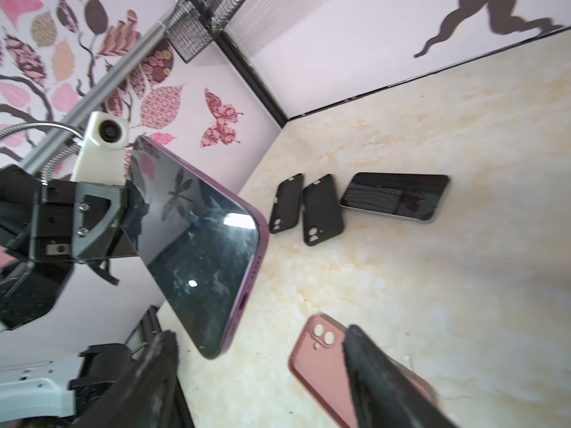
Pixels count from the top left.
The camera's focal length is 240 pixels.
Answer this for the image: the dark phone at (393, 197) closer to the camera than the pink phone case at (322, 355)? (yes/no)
No.

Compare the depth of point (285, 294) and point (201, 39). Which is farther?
Out of point (285, 294) and point (201, 39), the one further from the camera is point (201, 39).

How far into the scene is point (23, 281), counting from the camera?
Point (23, 281) has a depth from the camera of 23.6 centimetres.

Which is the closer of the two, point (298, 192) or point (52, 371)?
For point (298, 192) versus point (52, 371), closer to the camera is point (52, 371).

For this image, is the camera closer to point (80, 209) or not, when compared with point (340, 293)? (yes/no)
Yes.

